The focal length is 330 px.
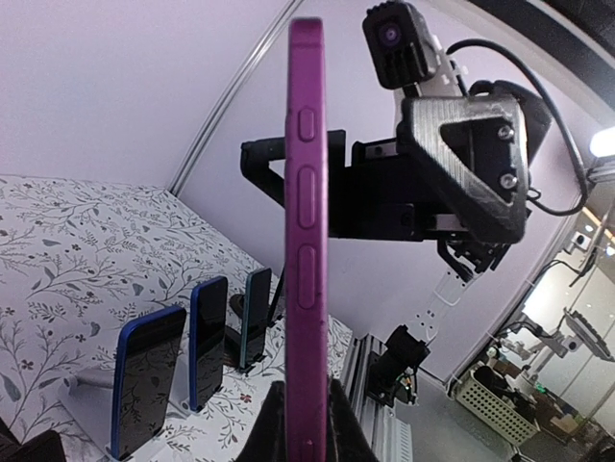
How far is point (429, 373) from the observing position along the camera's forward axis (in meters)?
0.831

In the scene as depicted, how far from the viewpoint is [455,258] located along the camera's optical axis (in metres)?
0.538

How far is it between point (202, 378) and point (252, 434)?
0.961ft

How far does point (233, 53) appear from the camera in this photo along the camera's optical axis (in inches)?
33.30

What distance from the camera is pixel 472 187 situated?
0.326ft

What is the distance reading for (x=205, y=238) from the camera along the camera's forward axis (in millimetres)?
815

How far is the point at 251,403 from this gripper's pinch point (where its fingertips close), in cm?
35.9

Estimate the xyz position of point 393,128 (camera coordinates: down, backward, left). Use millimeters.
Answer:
(-259, -826, -237)

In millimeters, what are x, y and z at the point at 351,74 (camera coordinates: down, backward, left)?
(-426, -853, -131)

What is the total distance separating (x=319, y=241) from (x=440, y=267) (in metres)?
0.838

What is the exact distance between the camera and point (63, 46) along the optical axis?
0.411m

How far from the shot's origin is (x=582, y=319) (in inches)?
26.31

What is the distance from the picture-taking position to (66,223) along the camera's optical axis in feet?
1.542

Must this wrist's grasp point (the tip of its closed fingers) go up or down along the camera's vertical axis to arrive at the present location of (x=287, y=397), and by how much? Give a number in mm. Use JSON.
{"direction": "up", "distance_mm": 22}

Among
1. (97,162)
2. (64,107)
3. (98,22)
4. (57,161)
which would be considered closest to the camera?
(98,22)

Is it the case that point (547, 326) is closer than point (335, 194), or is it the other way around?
point (335, 194)

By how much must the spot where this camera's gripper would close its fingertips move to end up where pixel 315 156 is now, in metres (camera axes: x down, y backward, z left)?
(-0.064, 0.038, -0.002)

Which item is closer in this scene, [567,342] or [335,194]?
[335,194]

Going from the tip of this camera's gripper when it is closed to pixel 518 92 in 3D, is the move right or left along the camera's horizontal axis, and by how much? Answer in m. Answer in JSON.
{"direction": "right", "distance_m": 0.152}

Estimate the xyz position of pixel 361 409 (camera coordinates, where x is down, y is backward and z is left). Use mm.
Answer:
(325, -515, -102)

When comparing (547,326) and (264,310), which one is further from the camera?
(547,326)

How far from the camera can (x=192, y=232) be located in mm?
796

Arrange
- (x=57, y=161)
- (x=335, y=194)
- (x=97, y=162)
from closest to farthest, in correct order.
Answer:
(x=335, y=194)
(x=57, y=161)
(x=97, y=162)

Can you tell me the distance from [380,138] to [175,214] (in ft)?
1.908

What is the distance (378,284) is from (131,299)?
0.622m

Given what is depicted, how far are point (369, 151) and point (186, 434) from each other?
1.077ft

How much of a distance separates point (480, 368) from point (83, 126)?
1222mm
